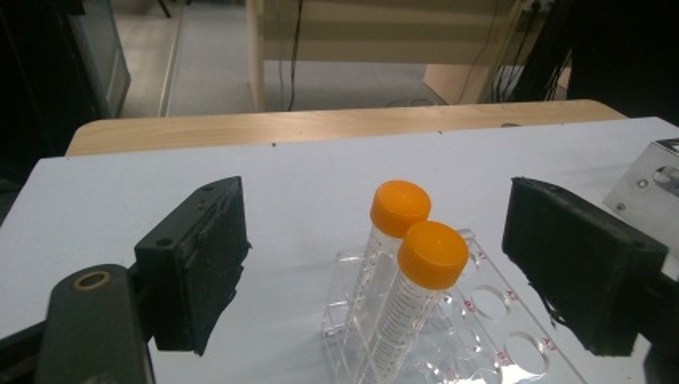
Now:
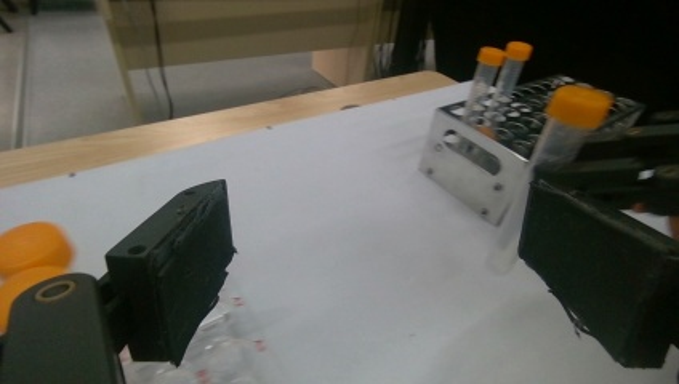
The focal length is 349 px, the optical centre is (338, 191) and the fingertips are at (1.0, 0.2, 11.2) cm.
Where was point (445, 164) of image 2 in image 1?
[648, 202]
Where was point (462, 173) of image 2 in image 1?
[670, 216]
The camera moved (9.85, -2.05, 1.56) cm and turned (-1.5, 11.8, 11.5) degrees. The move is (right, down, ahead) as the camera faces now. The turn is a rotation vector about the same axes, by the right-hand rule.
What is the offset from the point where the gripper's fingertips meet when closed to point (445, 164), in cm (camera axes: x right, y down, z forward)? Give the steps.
Same point in image 1: (648, 202)
Lens distortion: small
Corrected for the turn = (648, 202) rotated by (1.5, -11.8, -11.5) degrees = (535, 145)
Disparity in x = 535 - 445 = 90 px
Pixels from centre = 535 - 338 = 197 px
Depth = (focal length × move right - pixels from centre × move ahead) / disparity = (349 × 9.85 - 197 × 1.56) / 90 = (3437.65 - 307.32) / 90 = 3130.33 / 90 = 34.8 cm
Right of the camera = (x - centre x) × depth / focal length = (445 - 338) × 34.8 / 349 = 10.7 cm
Down from the camera = (y - centre y) × depth / focal length = (164 - 191) × 34.8 / 349 = -2.7 cm
Offset = (right, down, depth) - fingertips = (10.7, -2.7, 34.8) - (1.0, 0.2, 11.2) = (9.7, -2.9, 23.6) cm
Between the fingers? no
